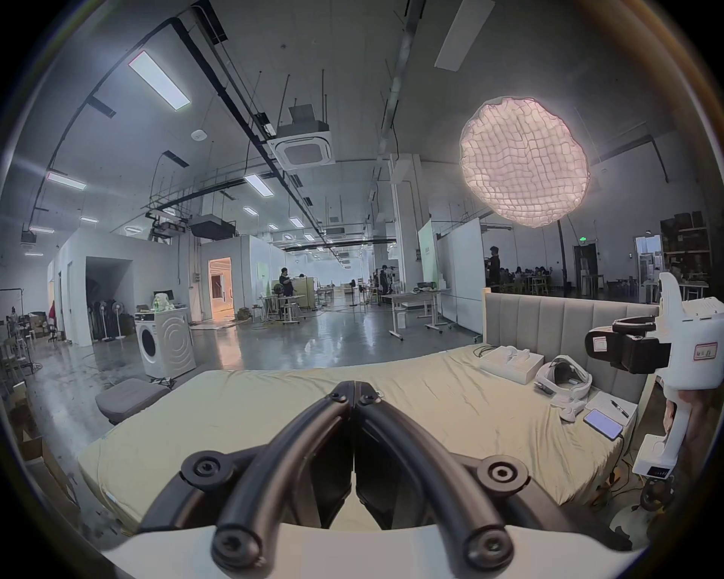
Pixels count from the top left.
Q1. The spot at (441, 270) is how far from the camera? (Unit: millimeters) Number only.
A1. 4484

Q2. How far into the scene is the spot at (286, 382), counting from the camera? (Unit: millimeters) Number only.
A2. 1034

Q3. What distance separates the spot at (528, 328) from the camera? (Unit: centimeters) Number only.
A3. 90.0

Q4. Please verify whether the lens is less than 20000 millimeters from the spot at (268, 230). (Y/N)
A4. Y

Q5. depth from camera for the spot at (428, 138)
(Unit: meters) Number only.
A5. 5.107

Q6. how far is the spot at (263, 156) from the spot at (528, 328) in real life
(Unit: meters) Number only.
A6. 4.692

